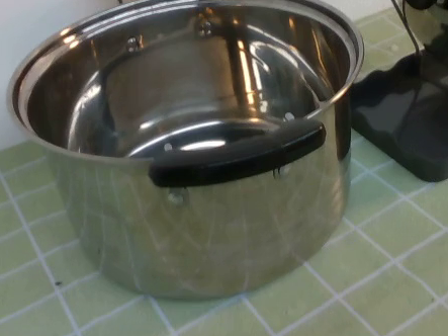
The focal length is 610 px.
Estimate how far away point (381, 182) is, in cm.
49.4
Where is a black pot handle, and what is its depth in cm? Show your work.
Location: (258, 155)
Opposite edges: (151, 178), (324, 135)
Size in pixels = sqrt((324 - 151)^2 + (178 - 135)^2) = 178 px
Physical size ≈ 8.4 cm
Depth = focal length * physical size / size in pixels = 610 * 8.4 / 178 = 28.8 cm
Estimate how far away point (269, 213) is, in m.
0.369
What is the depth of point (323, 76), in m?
0.482
